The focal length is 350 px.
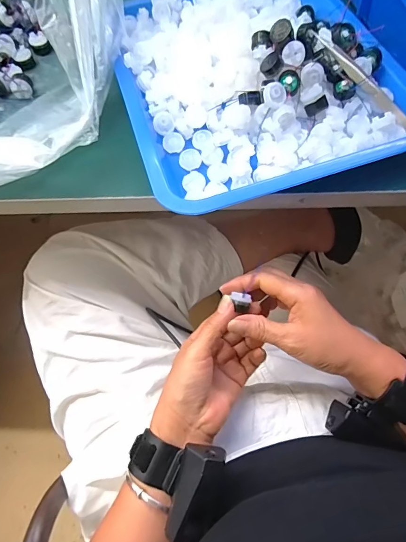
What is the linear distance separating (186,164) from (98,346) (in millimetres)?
235

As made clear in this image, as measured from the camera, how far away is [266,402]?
14.13 inches

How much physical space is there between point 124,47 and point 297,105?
0.660 ft

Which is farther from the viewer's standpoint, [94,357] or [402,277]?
[402,277]

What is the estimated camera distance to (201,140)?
1.153 ft

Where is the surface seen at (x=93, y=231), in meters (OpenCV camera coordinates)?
(-0.144, -0.051, 0.481)

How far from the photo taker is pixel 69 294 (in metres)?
0.430

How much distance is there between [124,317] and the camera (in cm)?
43.9

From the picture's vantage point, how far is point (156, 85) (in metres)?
0.377

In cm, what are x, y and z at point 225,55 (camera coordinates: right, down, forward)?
(2.3, -21.6, 37.3)

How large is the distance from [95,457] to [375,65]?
1.616 feet

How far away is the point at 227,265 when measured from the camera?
52.2cm

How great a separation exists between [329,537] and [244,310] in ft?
0.597

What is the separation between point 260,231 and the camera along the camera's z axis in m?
0.540

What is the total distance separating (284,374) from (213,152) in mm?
272

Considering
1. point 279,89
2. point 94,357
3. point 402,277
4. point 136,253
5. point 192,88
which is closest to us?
point 279,89

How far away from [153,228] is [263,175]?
0.218m

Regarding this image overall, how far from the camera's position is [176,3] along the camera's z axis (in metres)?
0.433

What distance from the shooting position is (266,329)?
308 millimetres

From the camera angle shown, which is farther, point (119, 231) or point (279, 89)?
point (119, 231)

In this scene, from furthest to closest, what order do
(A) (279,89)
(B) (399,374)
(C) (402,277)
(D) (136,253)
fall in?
(C) (402,277), (D) (136,253), (A) (279,89), (B) (399,374)

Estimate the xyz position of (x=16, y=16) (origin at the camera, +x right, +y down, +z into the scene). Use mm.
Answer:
(-222, -303, 463)

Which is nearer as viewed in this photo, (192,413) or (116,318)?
(192,413)
